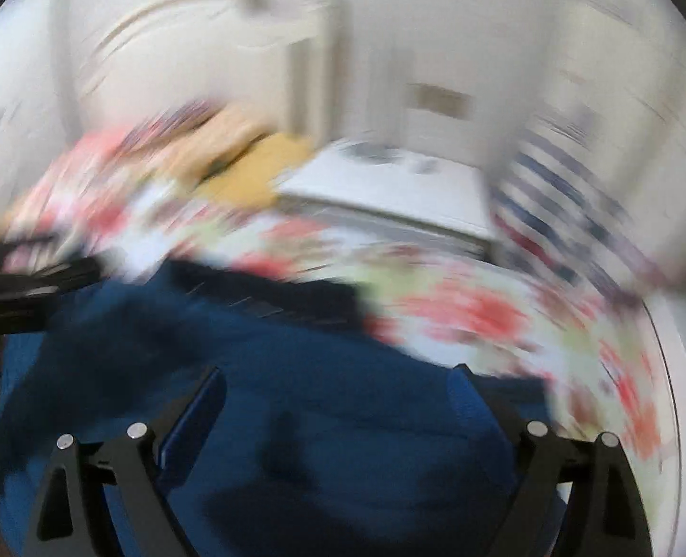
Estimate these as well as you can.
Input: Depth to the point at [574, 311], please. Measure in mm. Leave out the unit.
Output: 274
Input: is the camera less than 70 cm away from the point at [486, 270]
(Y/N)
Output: Y
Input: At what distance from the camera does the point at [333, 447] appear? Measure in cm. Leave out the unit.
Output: 13.6
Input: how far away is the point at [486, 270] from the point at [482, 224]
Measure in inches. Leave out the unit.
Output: 15.6
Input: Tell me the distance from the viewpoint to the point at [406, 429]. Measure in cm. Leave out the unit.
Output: 14.6
